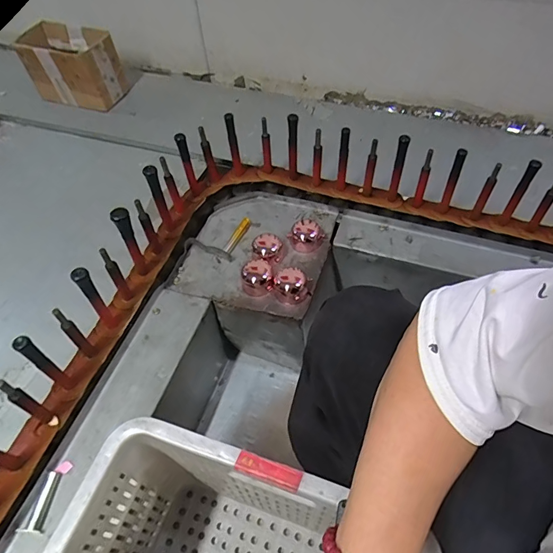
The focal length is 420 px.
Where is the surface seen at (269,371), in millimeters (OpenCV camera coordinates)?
(-14, 185, 822)

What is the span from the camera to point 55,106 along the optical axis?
3.482 feet

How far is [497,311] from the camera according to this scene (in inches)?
9.90

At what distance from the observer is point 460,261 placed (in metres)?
0.732

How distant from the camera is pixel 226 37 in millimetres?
1033

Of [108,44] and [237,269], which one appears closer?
[237,269]

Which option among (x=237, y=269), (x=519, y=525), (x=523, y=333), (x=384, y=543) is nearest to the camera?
(x=523, y=333)

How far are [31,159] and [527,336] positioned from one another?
3.402 ft

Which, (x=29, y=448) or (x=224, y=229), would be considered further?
(x=224, y=229)

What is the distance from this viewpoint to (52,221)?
0.852 meters

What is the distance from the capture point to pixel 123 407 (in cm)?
62.2

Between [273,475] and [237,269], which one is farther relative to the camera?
[237,269]

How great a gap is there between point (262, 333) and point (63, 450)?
33.1 centimetres

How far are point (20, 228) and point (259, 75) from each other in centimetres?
67.6

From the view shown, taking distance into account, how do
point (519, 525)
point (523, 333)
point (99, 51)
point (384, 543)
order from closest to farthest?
point (523, 333) < point (384, 543) < point (519, 525) < point (99, 51)

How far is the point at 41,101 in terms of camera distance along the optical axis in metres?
1.064

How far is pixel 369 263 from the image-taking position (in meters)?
0.774

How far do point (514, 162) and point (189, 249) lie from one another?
0.768m

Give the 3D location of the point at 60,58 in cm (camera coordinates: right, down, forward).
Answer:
(-48.0, -48.6, 93.3)

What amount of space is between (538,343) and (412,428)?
0.107m

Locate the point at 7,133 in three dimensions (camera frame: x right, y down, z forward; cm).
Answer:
(-62.4, -33.2, 98.7)

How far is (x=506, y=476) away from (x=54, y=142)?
105.6 centimetres

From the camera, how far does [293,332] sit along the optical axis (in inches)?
27.89
